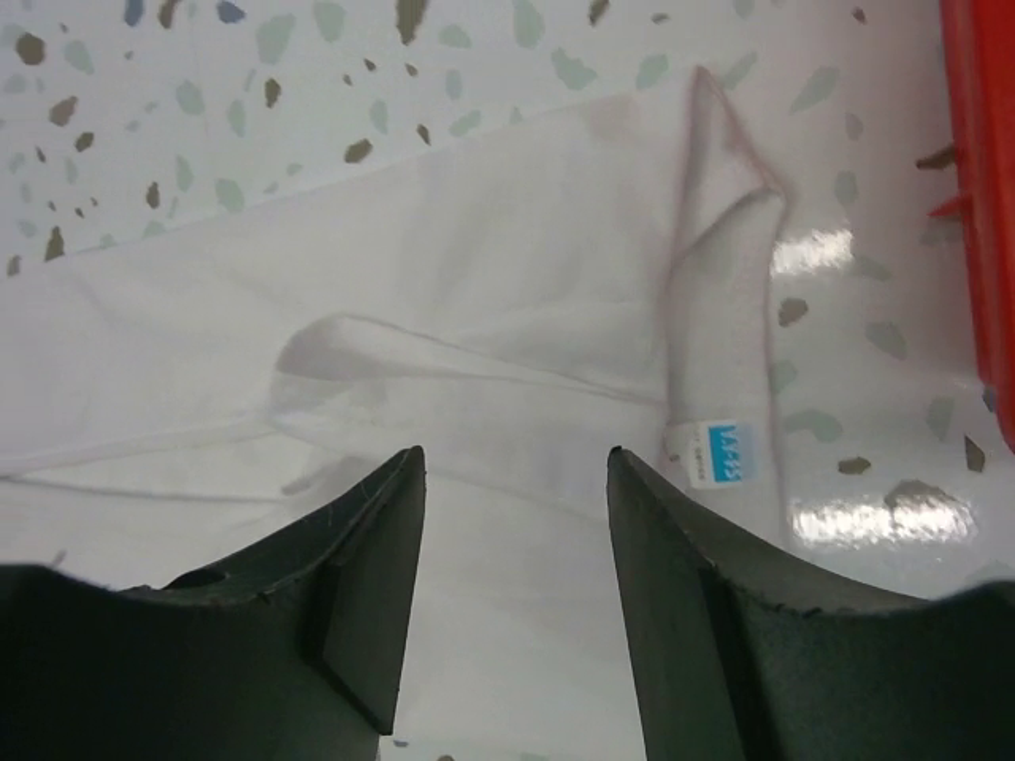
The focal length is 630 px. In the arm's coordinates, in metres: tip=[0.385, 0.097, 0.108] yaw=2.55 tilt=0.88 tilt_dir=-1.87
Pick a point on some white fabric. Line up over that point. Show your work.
White fabric: pixel (463, 302)
Where the gripper would land: (601, 425)
Gap right in the picture ≈ -0.056 m
Gap up in the picture ≈ 0.049 m
Picture right, in the arm's axes = (cos(yaw), sin(yaw)) = (cos(2.55), sin(2.55)) = (-0.830, 0.558)
Picture up, in the arm's axes = (-sin(yaw), cos(yaw)) = (-0.558, -0.830)
Move = gap right × picture right + gap up × picture up = -0.056 × (-0.830, 0.558) + 0.049 × (-0.558, -0.830) = (0.019, -0.072) m
Target = tip + move = (0.385, 0.097) + (0.019, -0.072) = (0.404, 0.025) m
Distance to move = √(0.019² + (-0.072)²) = 0.074 m
Lined up to begin with (within 0.02 m)? 0.074 ≥ 0.02, so no
